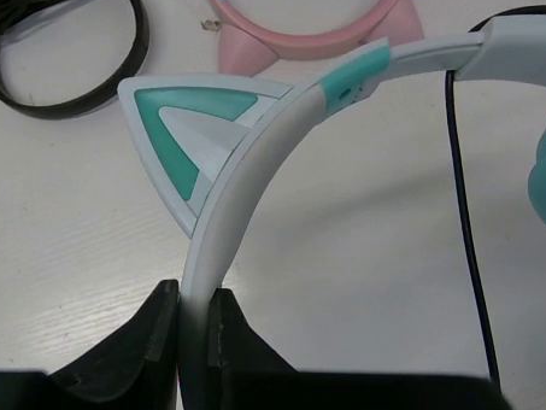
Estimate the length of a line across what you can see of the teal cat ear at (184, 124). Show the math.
True span: about 3.5 cm
Edge pixels: (123, 82), (229, 154)
Span in the image = sqrt((229 - 123)^2 + (154 - 82)^2) = 128 px
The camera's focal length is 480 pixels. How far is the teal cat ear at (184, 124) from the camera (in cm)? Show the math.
Distance = focal length * true span / span in the image = 480 * 3.5 / 128 = 13.1 cm
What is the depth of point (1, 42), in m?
0.419
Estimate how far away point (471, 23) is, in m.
0.387
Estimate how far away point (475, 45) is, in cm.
13.4
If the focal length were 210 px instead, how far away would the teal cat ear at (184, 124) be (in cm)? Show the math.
Distance = focal length * true span / span in the image = 210 * 3.5 / 128 = 5.7 cm
